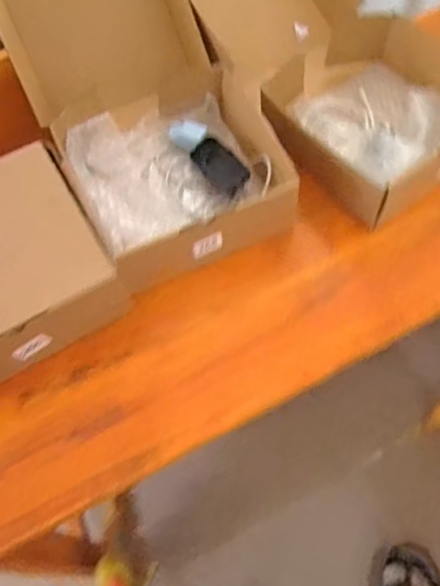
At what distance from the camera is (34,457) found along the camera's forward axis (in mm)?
645

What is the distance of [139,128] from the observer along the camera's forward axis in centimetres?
84.5

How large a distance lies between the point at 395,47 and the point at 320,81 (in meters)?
0.13

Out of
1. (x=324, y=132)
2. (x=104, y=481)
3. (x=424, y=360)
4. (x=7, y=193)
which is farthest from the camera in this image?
(x=424, y=360)

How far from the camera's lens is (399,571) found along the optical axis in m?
1.11

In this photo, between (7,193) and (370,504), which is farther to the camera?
(370,504)

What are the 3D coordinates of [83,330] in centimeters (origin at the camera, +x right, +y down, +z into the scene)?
(-17.9, 4.8, 70.7)

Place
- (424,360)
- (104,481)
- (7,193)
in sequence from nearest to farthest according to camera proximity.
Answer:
(104,481) → (7,193) → (424,360)

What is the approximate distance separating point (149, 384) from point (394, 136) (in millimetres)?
503

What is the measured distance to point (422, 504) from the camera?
155.6cm

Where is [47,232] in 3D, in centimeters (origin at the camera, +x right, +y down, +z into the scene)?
(-21.4, -7.6, 66.1)

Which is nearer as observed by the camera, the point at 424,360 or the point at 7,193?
the point at 7,193

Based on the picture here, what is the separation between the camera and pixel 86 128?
2.641 feet

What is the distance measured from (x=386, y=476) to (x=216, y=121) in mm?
1234

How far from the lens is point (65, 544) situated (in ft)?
3.06

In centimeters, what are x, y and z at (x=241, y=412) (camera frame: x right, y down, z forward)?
(2.7, 14.4, 66.3)

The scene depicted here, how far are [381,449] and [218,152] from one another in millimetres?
1179

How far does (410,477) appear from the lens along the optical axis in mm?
1579

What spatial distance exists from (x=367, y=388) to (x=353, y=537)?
1.421 feet

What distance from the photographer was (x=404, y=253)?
28.82 inches

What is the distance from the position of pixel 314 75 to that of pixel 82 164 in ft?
1.38

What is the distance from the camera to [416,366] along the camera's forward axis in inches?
62.75

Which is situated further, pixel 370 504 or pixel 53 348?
pixel 370 504
